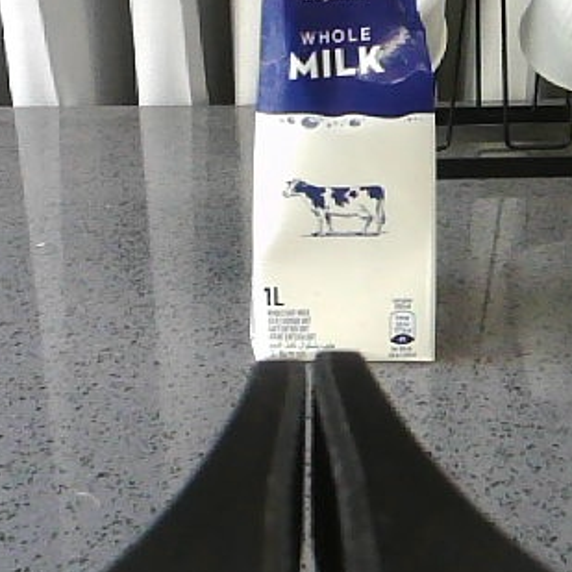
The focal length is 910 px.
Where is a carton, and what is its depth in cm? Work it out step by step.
Pixel: (345, 99)
Endpoints: (255, 102), (433, 105)
Span in the image = √((433 − 255)² + (105 − 102)²) = 178 px
Physical span ≈ 6.4 cm
Depth = focal length × physical span ÷ span in the image = 910 × 6.4 ÷ 178 = 32.7 cm
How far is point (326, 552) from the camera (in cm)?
8.9
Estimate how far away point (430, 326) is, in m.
0.36
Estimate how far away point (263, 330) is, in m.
0.35
